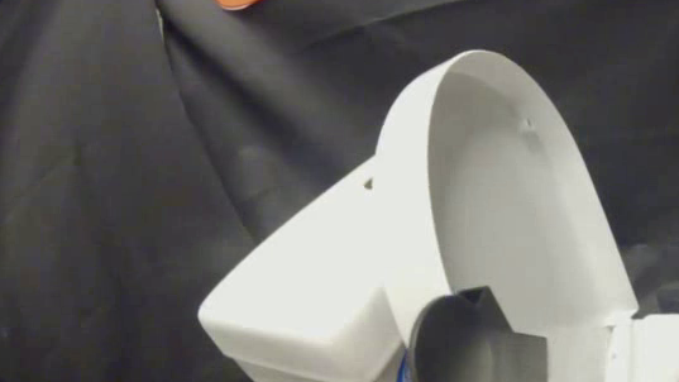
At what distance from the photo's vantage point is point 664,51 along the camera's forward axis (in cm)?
52.4

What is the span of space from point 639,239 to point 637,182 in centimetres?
16.1

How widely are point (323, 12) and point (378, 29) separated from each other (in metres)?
0.148

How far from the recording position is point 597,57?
601 millimetres

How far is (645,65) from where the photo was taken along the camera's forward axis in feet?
1.828

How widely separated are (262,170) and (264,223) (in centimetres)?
16.7

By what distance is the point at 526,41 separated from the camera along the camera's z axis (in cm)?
65.6

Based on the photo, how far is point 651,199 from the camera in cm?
64.9

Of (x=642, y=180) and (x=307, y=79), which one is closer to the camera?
(x=642, y=180)

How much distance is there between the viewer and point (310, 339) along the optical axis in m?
0.180

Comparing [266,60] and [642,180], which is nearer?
[642,180]

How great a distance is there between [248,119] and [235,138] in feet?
0.200

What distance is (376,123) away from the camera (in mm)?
871

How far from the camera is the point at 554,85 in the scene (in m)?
0.667

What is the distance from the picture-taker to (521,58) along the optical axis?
678 mm

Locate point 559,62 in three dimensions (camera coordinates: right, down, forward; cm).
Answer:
(37.0, -29.1, 64.3)

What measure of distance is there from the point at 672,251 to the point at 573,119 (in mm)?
417

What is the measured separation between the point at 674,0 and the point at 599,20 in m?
0.154

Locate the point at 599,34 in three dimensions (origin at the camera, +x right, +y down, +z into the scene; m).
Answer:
(0.418, -0.354, 0.580)

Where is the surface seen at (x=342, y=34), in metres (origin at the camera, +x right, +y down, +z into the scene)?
(-0.030, -0.380, 0.823)
